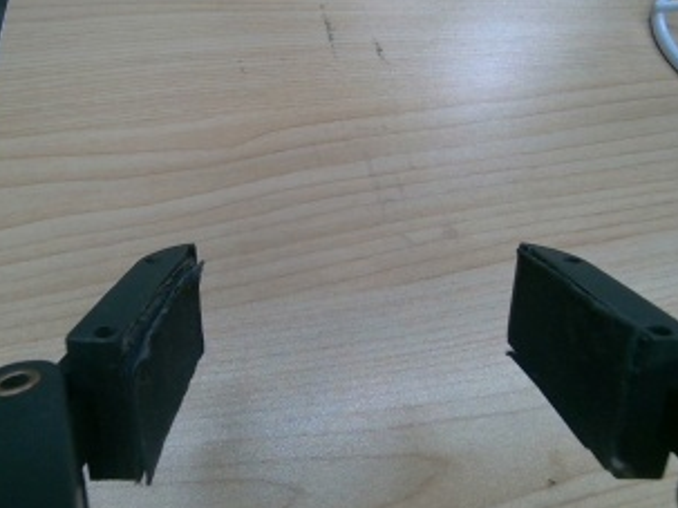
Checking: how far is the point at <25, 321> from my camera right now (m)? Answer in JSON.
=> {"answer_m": 0.146}
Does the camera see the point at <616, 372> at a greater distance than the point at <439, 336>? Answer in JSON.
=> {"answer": false}
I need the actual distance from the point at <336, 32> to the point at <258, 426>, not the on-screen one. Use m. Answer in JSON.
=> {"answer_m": 0.182}
